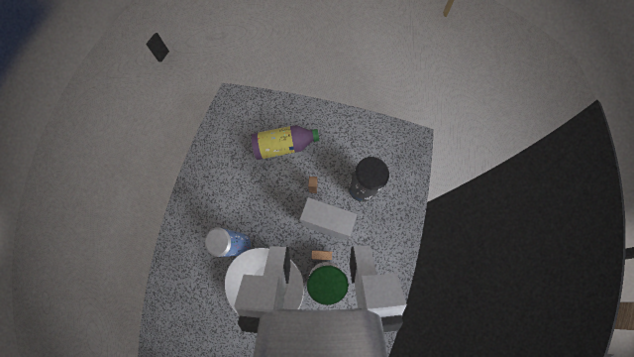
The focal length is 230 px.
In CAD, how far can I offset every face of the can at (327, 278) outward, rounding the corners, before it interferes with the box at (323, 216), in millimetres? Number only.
56
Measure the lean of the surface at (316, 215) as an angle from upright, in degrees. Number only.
90
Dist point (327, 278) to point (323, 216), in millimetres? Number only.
111
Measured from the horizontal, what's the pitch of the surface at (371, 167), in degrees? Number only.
0
